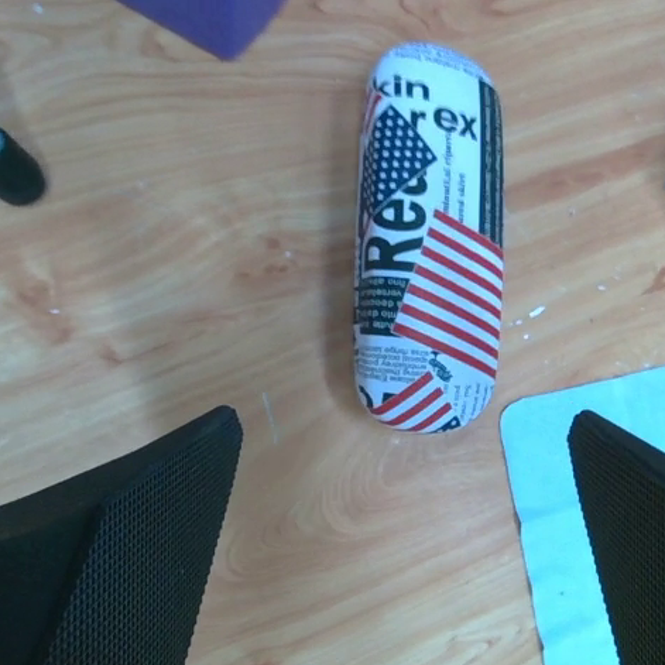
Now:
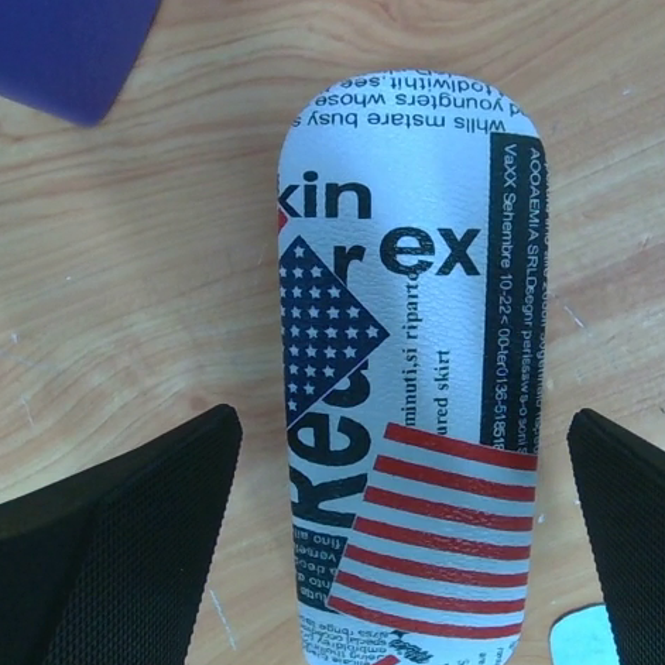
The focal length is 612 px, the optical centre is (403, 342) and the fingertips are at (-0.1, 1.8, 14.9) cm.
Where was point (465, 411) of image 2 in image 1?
[472, 212]
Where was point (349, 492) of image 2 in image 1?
[412, 248]
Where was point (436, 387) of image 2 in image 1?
[459, 194]
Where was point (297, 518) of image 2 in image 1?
[376, 270]
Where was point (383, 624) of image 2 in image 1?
[426, 345]
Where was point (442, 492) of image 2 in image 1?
[461, 258]
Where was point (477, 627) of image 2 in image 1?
[479, 361]
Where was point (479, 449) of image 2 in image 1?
[478, 236]
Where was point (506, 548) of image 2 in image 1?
[494, 307]
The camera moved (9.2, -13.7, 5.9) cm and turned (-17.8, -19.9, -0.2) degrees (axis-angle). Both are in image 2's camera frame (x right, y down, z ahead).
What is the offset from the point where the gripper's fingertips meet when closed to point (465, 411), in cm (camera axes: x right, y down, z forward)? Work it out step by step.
Same point in image 1: (472, 212)
Lens distortion: small
With the camera's turn undone = (472, 212) rotated by (17.8, 19.9, 0.2) degrees = (736, -40)
Parallax in y = -40 - 411 = -451 px
Pixels from centre = -40 - 342 = -382 px
Depth = (focal length * move down - pixels from centre * move ahead) / parallax = (612 * (-13.7) - (-382) * 5.9) / (-451) = (-8384.4 - (-2253.8)) / (-451) = -6130.6 / (-451) = 13.6 cm
Right of the camera = (x - centre x) * depth / focal length = (465 - 403) * 13.6 / 612 = 1.4 cm
Down from the camera = (y - centre y) * depth / focal length = (411 - 342) * 13.6 / 612 = 1.5 cm
Offset = (right, down, depth) - fingertips = (1.4, 1.5, 13.6) - (-0.1, 1.8, 14.9) = (1.5, -0.3, -1.3) cm
If I closed now, would that point be between the fingertips? maybe
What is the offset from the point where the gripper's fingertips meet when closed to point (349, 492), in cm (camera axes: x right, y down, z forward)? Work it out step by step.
Same point in image 1: (412, 248)
Lens distortion: small
With the camera's turn undone = (412, 248) rotated by (17.8, 19.9, 0.2) degrees = (651, 19)
Parallax in y = 19 - 492 = -473 px
Pixels from centre = 19 - 342 = -323 px
Depth = (focal length * move down - pixels from centre * move ahead) / parallax = (612 * (-13.7) - (-323) * 5.9) / (-473) = (-8384.4 - (-1905.7)) / (-473) = -6478.7 / (-473) = 13.7 cm
Right of the camera = (x - centre x) * depth / focal length = (349 - 403) * 13.7 / 612 = -1.2 cm
Down from the camera = (y - centre y) * depth / focal length = (492 - 342) * 13.7 / 612 = 3.4 cm
Offset = (right, down, depth) - fingertips = (-1.2, 3.4, 13.7) - (-0.1, 1.8, 14.9) = (-1.1, 1.6, -1.2) cm
If I closed now, would that point be between the fingertips? yes
